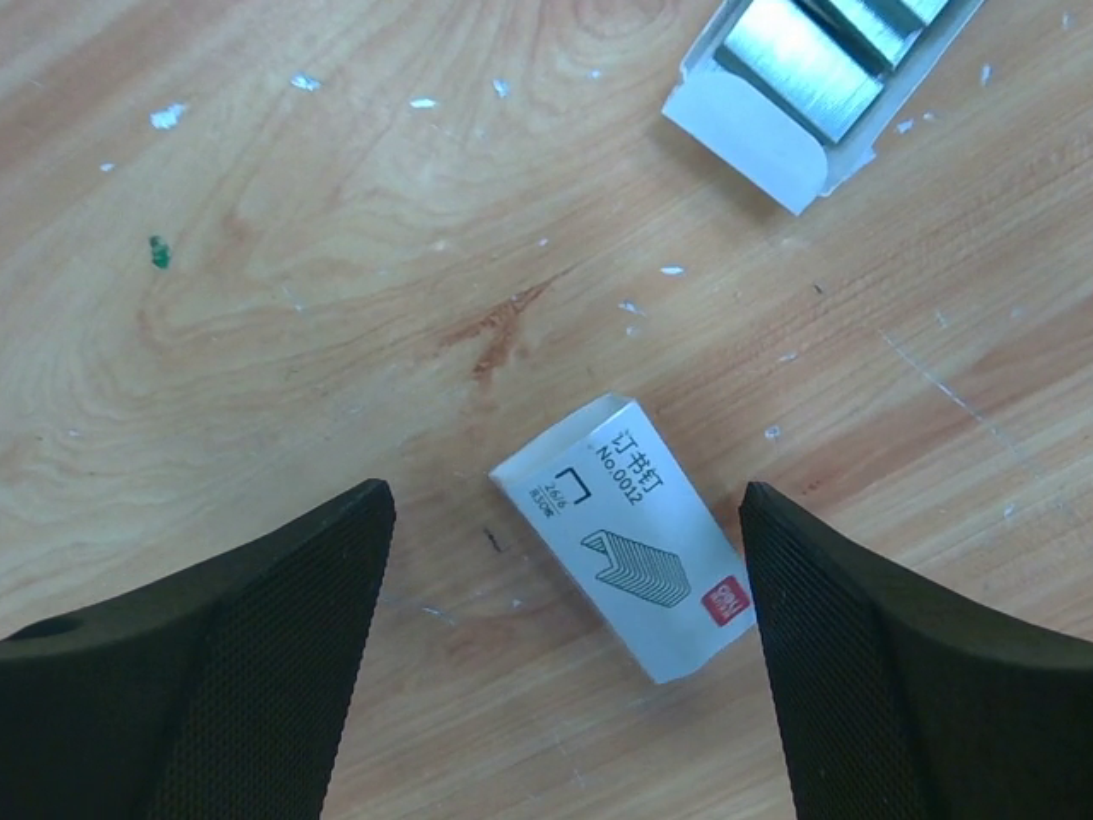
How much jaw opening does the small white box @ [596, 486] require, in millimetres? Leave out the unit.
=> 29
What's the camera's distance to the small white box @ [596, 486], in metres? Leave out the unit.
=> 0.136
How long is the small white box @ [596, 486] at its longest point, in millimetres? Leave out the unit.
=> 56
